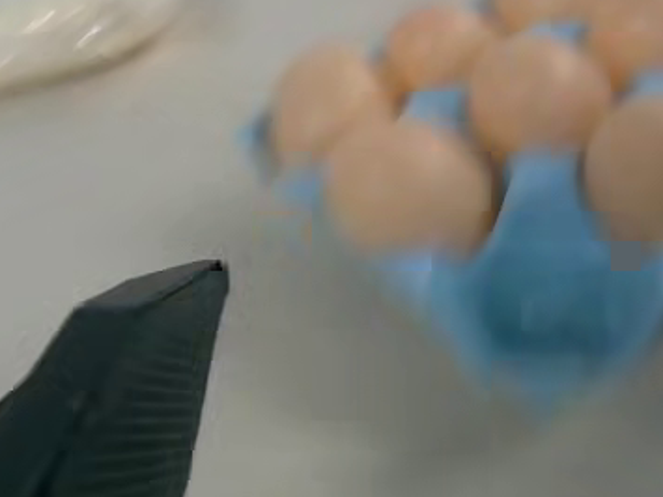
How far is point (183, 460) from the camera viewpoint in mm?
87

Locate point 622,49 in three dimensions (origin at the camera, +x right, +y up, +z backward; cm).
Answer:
(8.0, 5.5, -19.4)

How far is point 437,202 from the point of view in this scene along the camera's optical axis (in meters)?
0.178

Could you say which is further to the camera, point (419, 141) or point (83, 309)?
point (419, 141)

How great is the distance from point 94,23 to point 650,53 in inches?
10.46

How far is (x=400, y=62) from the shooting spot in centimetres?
22.1

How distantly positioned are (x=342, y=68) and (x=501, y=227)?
0.074m

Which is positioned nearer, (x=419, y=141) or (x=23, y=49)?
(x=419, y=141)

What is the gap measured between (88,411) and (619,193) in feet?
0.437

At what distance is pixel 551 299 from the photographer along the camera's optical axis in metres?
0.161

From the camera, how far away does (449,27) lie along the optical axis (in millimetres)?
215

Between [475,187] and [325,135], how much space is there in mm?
48

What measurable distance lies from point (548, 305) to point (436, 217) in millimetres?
35

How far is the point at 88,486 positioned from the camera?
0.066 metres

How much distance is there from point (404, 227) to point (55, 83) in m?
0.268

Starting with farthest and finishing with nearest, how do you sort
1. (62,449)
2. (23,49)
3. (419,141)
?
1. (23,49)
2. (419,141)
3. (62,449)

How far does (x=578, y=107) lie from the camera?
18.0cm

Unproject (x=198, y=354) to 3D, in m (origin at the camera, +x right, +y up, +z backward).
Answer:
(-0.016, -0.013, -0.095)

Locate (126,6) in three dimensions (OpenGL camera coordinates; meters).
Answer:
(-0.095, 0.113, -0.358)

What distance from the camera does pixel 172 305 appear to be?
0.086 meters

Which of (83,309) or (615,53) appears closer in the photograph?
(83,309)

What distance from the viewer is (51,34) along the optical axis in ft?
1.190

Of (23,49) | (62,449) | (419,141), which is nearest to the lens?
(62,449)
